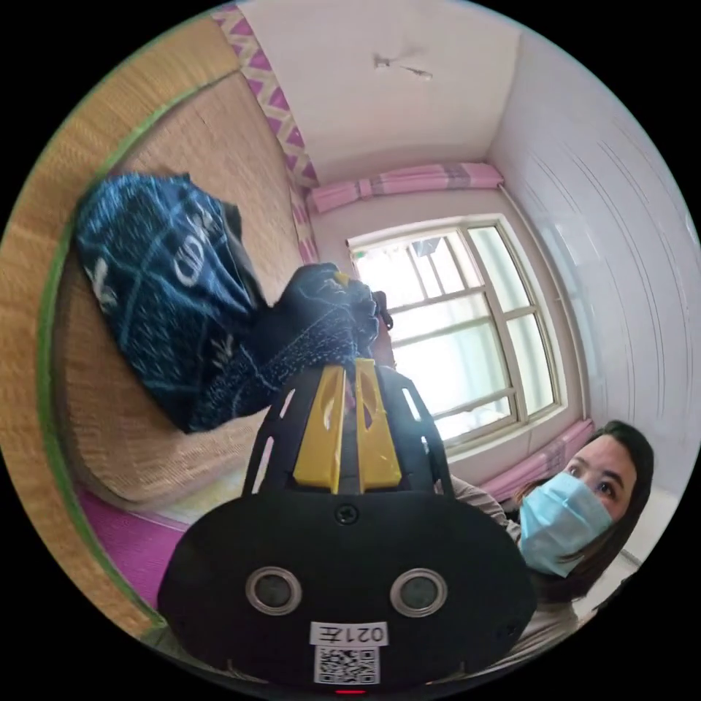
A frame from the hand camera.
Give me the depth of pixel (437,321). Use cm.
227.5 cm or so.
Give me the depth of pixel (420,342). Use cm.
231.3 cm or so.
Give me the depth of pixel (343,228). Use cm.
218.4 cm or so.
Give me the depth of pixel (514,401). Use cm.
210.7 cm or so.
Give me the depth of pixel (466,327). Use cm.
222.8 cm or so.
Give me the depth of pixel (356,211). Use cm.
216.1 cm or so.
